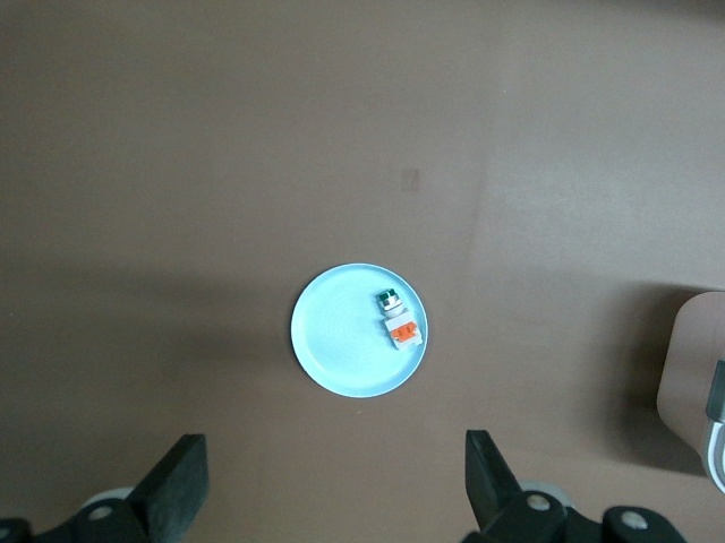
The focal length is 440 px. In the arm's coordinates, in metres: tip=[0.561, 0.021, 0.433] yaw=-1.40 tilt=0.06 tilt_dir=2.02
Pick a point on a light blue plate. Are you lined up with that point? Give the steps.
Light blue plate: at (343, 345)
Where the gripper would land: (377, 288)
Gap right in the image ≈ -0.047 m
Gap up in the image ≈ -0.078 m
Image right, in the arm's axes = (cos(yaw), sin(yaw)) = (cos(-1.40), sin(-1.40)) = (0.170, -0.985)
Image up, in the arm's axes = (-sin(yaw), cos(yaw)) = (0.985, 0.170)
Move = gap right × image right + gap up × image up = -0.047 × (0.170, -0.985) + (-0.078) × (0.985, 0.170) = (-0.085, 0.033) m
Target = tip + move = (0.561, 0.021) + (-0.085, 0.033) = (0.476, 0.054) m
Distance to move = √((-0.085)² + 0.033²) = 0.091 m
Lined up (within 0.02 m)? 0.091 ≥ 0.02, so no
